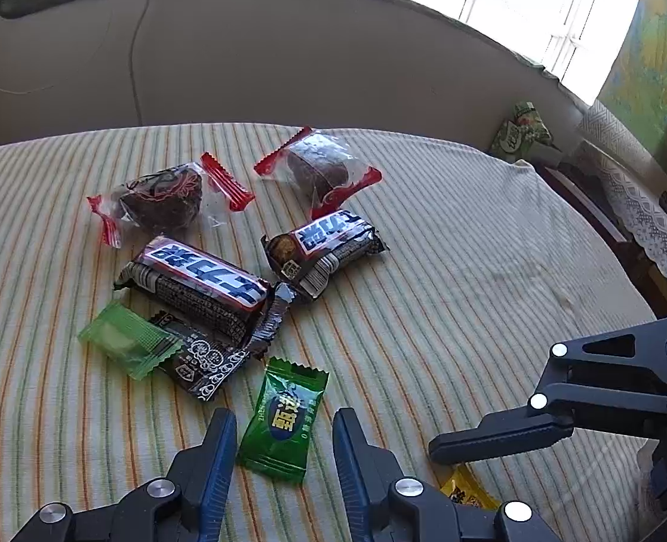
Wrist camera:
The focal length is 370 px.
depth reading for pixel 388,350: 17.1 cm
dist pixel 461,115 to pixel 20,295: 93.7 cm
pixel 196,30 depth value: 48.6 cm
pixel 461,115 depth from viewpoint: 83.0 cm
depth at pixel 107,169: 21.8 cm
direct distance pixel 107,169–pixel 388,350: 22.0 cm
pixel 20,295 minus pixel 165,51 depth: -35.8 cm
